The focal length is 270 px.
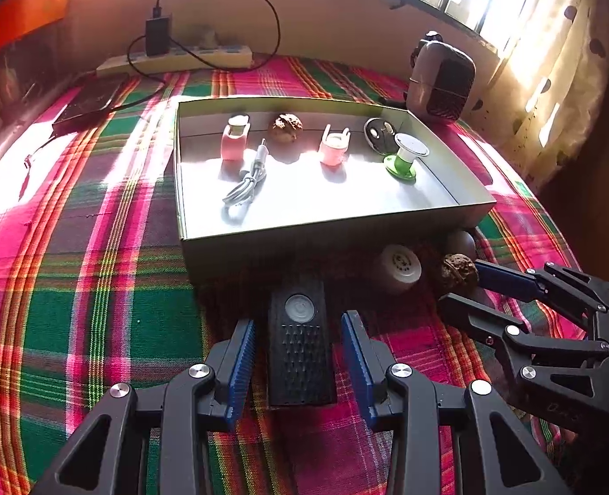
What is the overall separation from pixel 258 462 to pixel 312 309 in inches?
2.90

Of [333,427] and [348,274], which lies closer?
[333,427]

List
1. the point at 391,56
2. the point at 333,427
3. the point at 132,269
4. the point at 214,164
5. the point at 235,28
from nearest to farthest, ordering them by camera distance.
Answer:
the point at 333,427
the point at 132,269
the point at 214,164
the point at 235,28
the point at 391,56

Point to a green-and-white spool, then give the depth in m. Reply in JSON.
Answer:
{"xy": [405, 159], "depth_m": 0.224}

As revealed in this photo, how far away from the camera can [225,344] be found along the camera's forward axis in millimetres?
95

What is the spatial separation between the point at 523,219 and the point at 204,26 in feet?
1.99

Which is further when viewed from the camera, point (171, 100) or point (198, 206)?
point (171, 100)

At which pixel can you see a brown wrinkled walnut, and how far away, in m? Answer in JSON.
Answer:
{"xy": [286, 127], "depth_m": 0.206}

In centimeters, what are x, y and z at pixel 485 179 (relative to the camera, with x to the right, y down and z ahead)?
(24.2, -9.1, 29.9)

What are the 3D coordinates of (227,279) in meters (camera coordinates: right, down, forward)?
(-0.040, 0.017, 0.137)

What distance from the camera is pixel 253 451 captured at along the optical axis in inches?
3.59

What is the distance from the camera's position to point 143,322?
114 millimetres

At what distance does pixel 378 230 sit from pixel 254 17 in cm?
49.5

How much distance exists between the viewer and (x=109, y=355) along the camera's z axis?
0.325 feet

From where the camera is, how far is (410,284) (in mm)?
143

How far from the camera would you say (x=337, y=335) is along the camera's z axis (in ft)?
0.44

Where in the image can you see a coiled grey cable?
(248, 181)

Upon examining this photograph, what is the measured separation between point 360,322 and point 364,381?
0.03 m

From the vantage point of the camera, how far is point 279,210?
0.575ft

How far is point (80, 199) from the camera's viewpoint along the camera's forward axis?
147 millimetres
